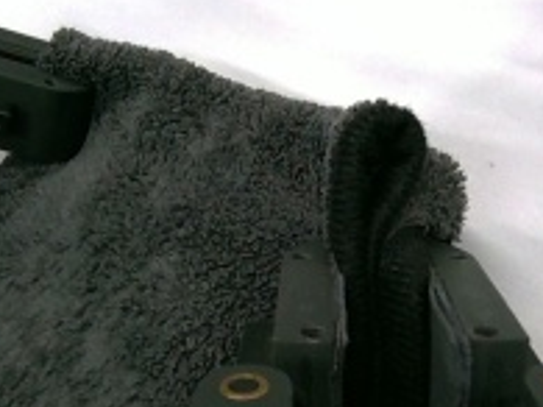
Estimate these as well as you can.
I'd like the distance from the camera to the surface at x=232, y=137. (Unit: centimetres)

14.4 cm

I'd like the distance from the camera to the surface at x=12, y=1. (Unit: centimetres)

29.1 cm

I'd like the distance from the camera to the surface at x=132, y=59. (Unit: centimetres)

17.0 cm

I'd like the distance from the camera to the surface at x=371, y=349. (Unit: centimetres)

9.0 cm

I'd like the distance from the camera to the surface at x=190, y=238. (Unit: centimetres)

12.8 cm

